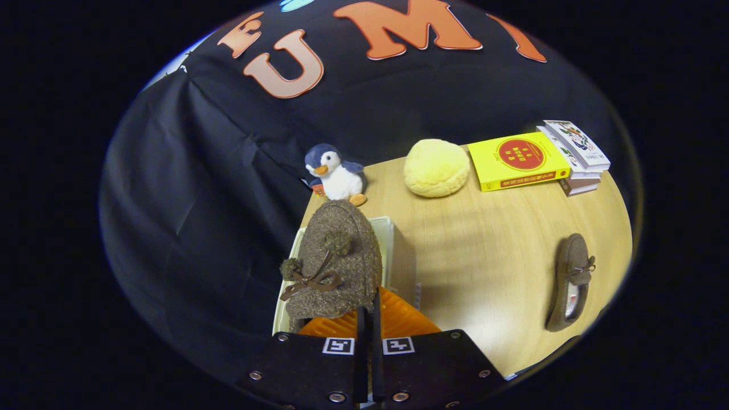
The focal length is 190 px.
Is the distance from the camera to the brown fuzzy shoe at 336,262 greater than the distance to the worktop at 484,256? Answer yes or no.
No.

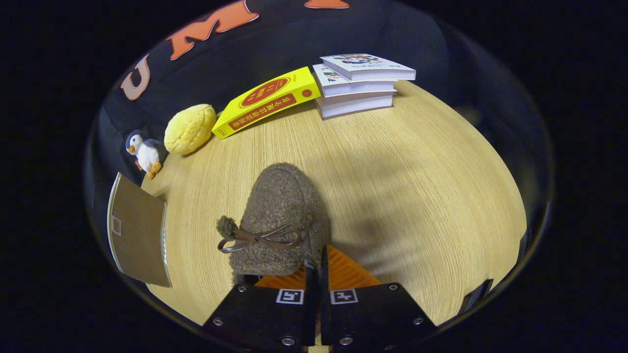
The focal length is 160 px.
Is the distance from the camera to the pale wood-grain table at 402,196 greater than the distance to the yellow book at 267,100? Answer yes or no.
No.

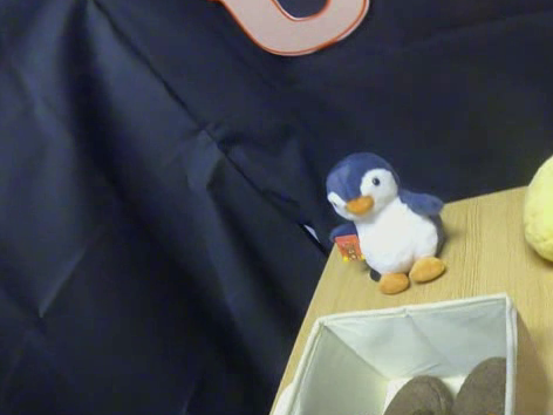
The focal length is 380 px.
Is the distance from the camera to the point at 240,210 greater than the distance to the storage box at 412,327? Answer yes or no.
Yes.

